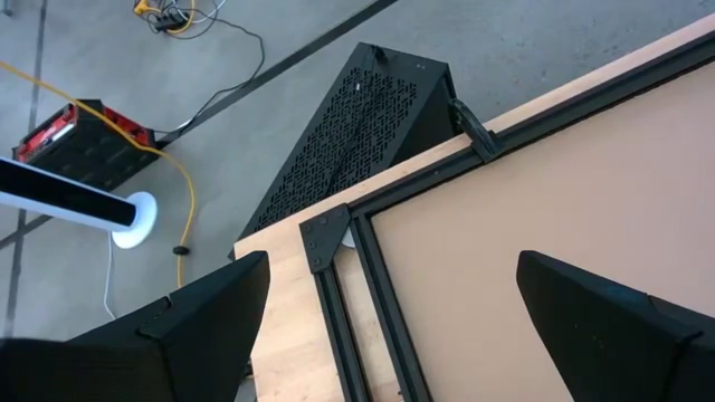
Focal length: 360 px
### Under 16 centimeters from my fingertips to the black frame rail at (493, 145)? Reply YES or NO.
NO.

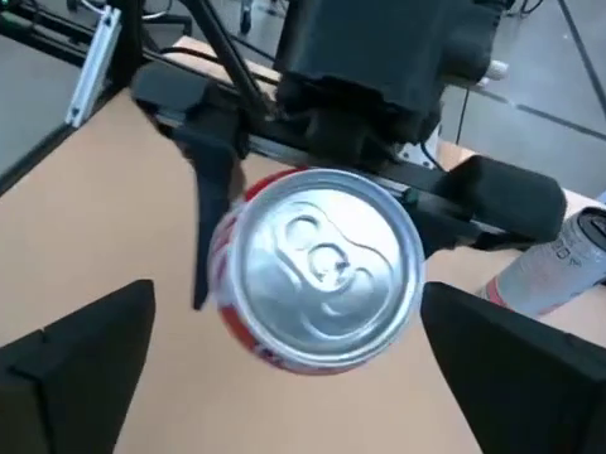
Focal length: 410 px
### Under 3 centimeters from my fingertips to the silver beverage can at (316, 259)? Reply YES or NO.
YES.

